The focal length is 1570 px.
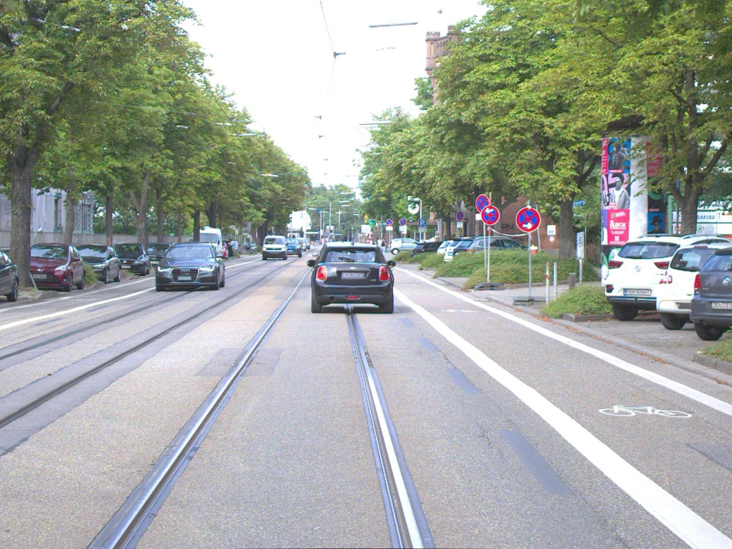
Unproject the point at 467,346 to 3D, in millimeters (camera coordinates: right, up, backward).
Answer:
(1472, -1033, -22678)

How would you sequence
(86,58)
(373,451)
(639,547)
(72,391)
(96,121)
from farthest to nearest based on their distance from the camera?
(96,121), (86,58), (72,391), (373,451), (639,547)

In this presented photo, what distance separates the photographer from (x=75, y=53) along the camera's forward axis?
42.6 m

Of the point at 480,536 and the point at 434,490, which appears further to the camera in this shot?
the point at 434,490

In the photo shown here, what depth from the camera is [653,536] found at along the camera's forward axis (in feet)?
26.8

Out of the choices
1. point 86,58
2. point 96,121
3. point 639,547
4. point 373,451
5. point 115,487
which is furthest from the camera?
point 96,121

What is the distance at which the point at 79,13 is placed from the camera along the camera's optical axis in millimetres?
42153

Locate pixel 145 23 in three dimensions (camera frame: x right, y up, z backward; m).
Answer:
(-5.87, 6.65, -41.75)

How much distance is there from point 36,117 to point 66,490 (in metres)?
31.3

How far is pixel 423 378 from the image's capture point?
56.0ft

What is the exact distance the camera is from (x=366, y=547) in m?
7.72

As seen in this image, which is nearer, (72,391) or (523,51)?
(72,391)

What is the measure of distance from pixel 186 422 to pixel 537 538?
5305 millimetres

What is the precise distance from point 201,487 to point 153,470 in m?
0.69

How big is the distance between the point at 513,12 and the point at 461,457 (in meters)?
42.2

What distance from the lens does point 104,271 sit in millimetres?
54498

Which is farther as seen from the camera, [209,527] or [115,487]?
[115,487]

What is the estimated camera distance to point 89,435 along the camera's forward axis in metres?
11.9

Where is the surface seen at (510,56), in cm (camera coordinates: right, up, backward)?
(470, 705, -5093)

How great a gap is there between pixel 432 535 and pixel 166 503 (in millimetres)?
1906

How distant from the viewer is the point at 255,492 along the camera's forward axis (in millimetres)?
9332

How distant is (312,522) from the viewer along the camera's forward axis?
8369 millimetres

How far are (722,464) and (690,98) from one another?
22.8m
